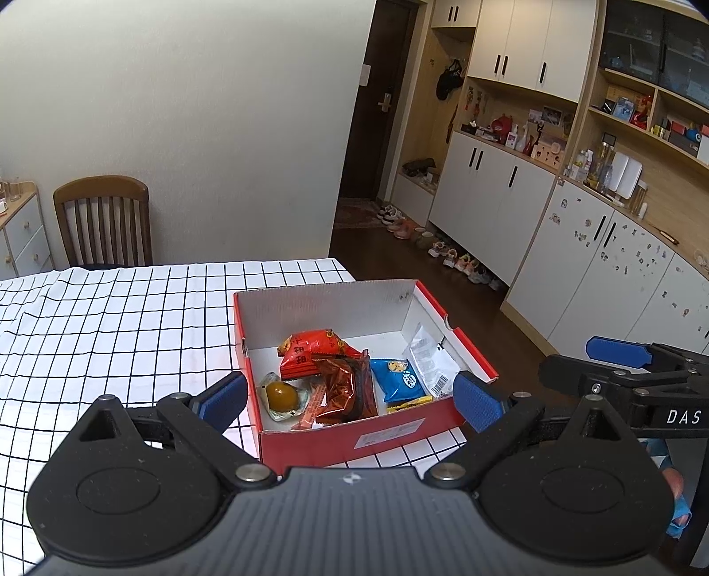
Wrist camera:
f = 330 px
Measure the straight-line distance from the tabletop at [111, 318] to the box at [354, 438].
42.4 cm
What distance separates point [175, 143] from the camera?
94.1 cm
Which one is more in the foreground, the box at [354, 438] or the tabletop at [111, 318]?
the box
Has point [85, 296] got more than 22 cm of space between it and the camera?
yes
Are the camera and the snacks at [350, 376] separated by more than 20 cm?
yes
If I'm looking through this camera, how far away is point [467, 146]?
203.6 cm
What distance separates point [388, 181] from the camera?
293.3 cm
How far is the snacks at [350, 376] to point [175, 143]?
104.5 cm
